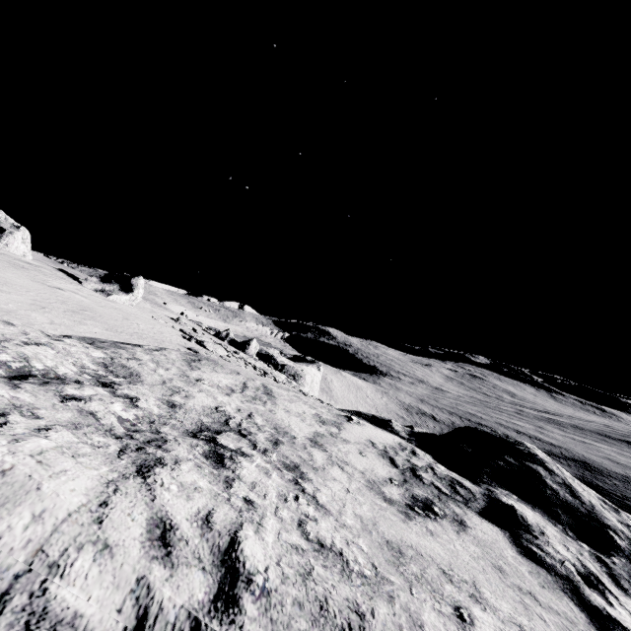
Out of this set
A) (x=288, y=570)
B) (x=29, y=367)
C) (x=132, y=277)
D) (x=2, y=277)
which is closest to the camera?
(x=288, y=570)

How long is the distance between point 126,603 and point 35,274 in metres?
18.6

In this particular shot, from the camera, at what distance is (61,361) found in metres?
6.23

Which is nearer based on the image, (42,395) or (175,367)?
(42,395)

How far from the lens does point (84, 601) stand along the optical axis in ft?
8.35

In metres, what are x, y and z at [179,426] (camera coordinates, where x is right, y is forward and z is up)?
(-2.73, 6.35, -2.23)

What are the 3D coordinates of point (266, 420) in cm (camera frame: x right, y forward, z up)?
(-129, 833, -277)

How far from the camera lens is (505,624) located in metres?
4.64

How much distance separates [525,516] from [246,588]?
26.7 ft

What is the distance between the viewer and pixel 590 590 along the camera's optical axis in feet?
21.6

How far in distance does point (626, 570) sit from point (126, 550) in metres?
11.3

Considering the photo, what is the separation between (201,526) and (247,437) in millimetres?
3241

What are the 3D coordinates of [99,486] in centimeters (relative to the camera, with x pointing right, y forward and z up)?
(-224, 326, -177)

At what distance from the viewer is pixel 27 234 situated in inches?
777

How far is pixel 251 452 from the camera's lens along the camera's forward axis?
6289mm

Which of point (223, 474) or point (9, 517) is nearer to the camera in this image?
point (9, 517)

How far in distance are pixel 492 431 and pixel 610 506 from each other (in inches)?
165

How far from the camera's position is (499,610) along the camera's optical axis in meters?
4.89

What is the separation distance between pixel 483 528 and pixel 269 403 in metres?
6.25

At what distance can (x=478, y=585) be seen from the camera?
5.28 metres

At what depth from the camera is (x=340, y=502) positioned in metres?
5.89

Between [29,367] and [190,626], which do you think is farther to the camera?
[29,367]

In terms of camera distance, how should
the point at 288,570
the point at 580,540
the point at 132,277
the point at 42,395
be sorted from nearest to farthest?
the point at 288,570 → the point at 42,395 → the point at 580,540 → the point at 132,277
